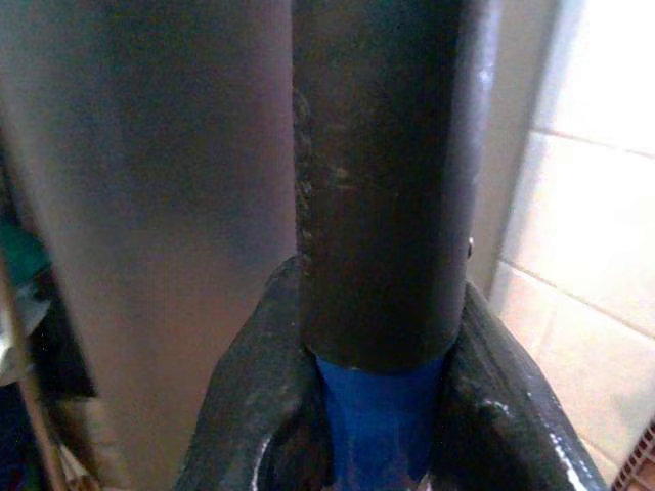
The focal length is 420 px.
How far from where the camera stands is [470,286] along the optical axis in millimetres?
70

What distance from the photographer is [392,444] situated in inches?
2.47

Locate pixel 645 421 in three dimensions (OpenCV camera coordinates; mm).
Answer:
(473, 269, 612)

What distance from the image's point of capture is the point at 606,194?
1.940 feet

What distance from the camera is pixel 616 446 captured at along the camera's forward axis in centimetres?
65.5

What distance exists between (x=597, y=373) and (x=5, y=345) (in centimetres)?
85.6

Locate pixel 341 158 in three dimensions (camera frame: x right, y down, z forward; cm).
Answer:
(0.2, -1.1, 5.3)

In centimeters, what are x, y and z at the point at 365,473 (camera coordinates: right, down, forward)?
(0.6, 3.7, 6.5)

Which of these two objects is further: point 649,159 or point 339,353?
point 649,159

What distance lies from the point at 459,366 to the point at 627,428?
775mm

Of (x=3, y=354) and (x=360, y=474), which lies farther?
(x=3, y=354)

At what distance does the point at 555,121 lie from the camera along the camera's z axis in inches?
24.83

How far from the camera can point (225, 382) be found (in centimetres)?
5.9

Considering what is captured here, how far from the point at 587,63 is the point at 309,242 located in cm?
68.8

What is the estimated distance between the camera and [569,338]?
680 millimetres

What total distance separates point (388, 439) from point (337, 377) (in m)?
0.013

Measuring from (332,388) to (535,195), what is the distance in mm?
715

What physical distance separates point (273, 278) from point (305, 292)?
0.018 m

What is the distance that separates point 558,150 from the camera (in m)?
0.635

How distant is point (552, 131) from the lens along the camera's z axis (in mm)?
638

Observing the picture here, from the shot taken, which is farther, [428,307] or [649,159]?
[649,159]
